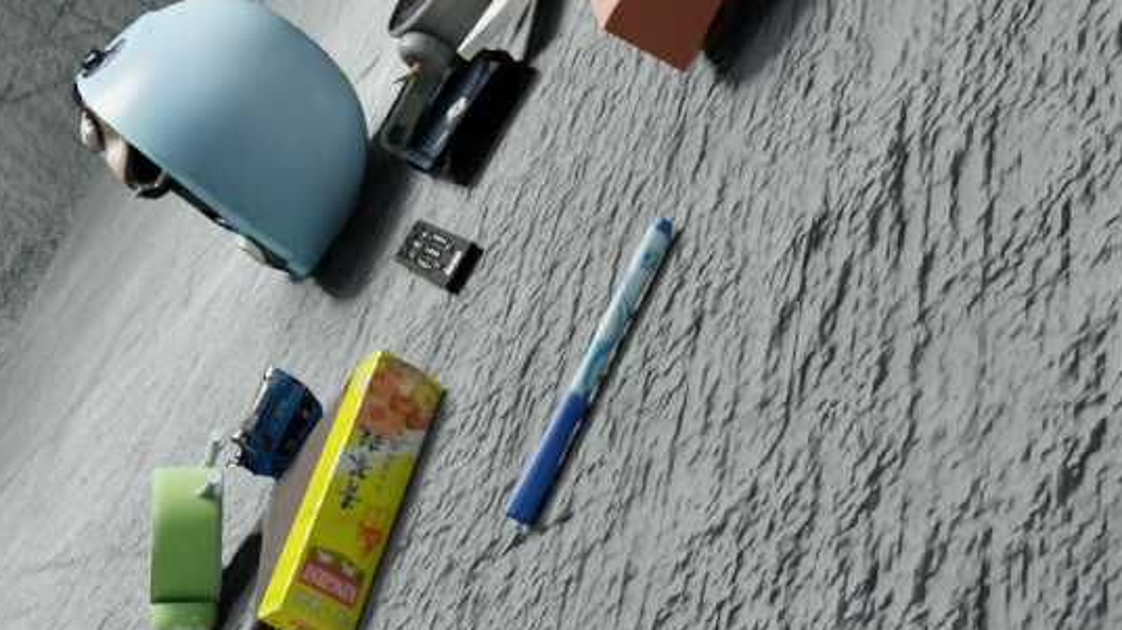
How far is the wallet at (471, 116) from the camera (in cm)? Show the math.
Endpoints: (502, 51), (431, 175)
Real span: about 9.0 cm
Span in pixels = sqrt((502 - 431)^2 + (175 - 51)^2) = 143 px
Focal length: about 1920 px
Depth = focal length * real span / span in pixels = 1920 * 9.0 / 143 = 120.8 cm
